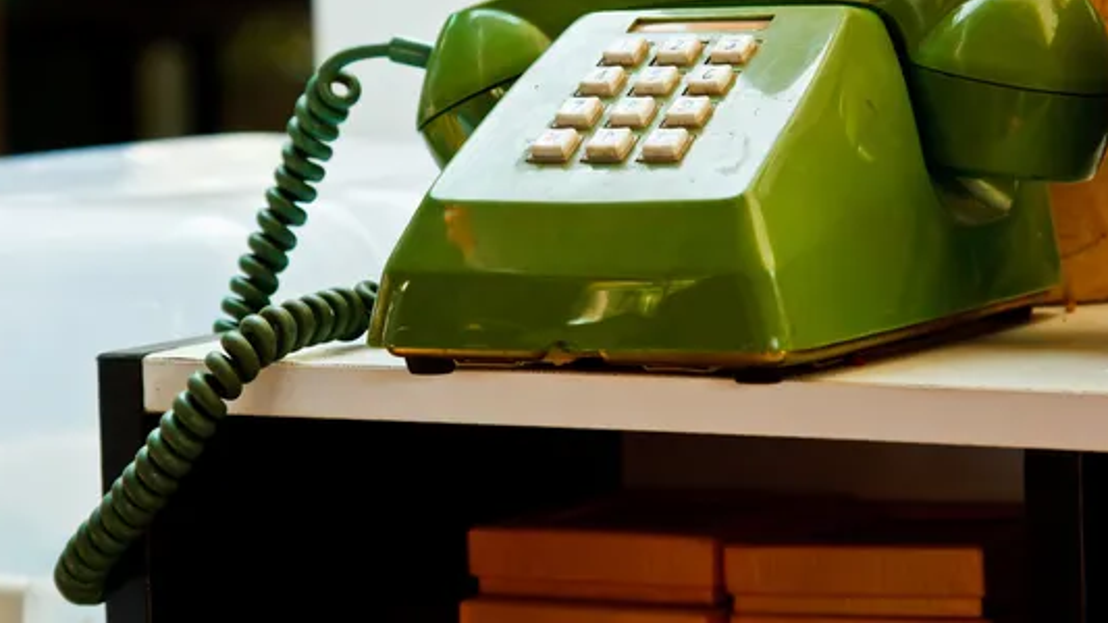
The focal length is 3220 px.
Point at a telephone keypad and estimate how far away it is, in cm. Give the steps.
Location: (645, 98)
Endpoints: (529, 160), (757, 40)
Size in pixels = √((757 - 529)² + (160 - 40)²) = 258 px
Physical size ≈ 7.7 cm
Distance = focal length × physical size / size in pixels = 3220 × 7.7 / 258 = 96.1 cm
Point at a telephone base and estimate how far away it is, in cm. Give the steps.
Location: (705, 219)
Endpoints: (393, 250), (1042, 181)
Size in pixels = √((1042 - 393)² + (250 - 181)²) = 653 px
Physical size ≈ 18.8 cm
Distance = focal length × physical size / size in pixels = 3220 × 18.8 / 653 = 92.7 cm
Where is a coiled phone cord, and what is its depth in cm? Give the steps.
Location: (238, 331)
Endpoints: (88, 601), (400, 40)
Size in pixels = √((400 - 88)² + (601 - 40)²) = 642 px
Physical size ≈ 19.4 cm
Distance = focal length × physical size / size in pixels = 3220 × 19.4 / 642 = 97.3 cm
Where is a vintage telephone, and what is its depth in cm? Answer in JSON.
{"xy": [680, 181], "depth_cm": 91.6}
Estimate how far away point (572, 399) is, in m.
0.909
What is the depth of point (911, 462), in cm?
122.1
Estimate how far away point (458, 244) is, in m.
0.929
